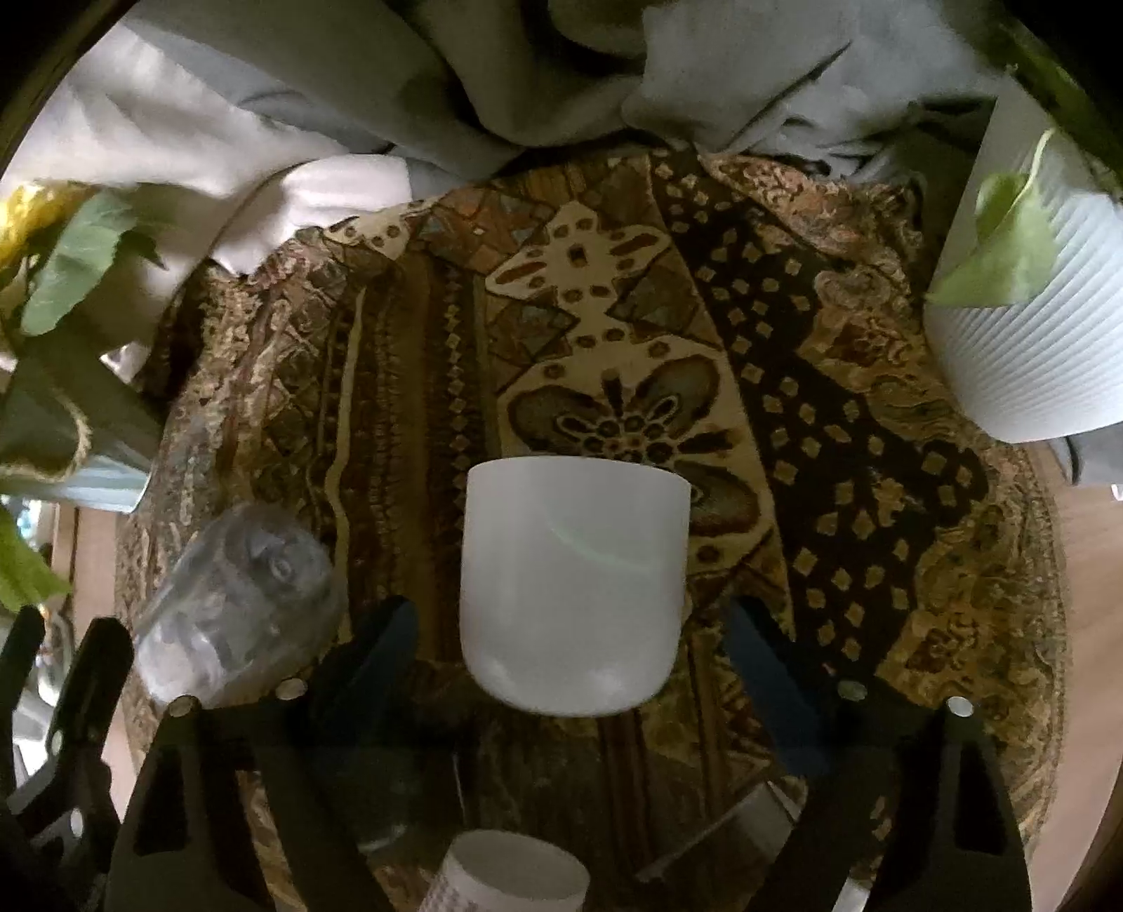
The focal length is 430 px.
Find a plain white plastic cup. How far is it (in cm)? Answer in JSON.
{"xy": [575, 549], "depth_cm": 10.4}
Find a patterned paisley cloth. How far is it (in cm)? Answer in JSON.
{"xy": [715, 321], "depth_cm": 18.1}
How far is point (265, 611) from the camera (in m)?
0.120
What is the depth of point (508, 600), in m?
0.107
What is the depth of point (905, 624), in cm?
12.9
